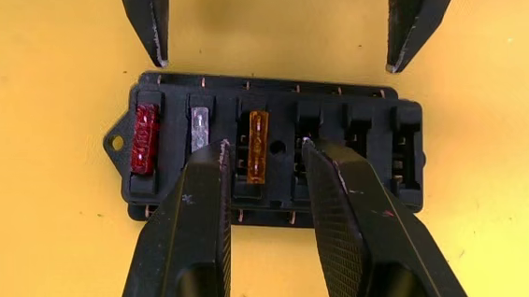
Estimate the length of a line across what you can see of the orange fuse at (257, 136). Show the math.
Physical size ≈ 2.1 cm
Edges: (255, 183), (259, 111)
Apparent size = √((259 − 255)² + (183 − 111)²) = 72 px
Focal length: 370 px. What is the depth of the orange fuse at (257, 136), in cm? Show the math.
Depth = focal length × physical size ÷ apparent size = 370 × 2.1 ÷ 72 = 10.8 cm
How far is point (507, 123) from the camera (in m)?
0.138
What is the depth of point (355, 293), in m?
0.062
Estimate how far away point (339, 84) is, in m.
0.127
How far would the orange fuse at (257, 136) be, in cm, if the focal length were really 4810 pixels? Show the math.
Depth = focal length × physical size ÷ apparent size = 4810 × 2.1 ÷ 72 = 140.3 cm
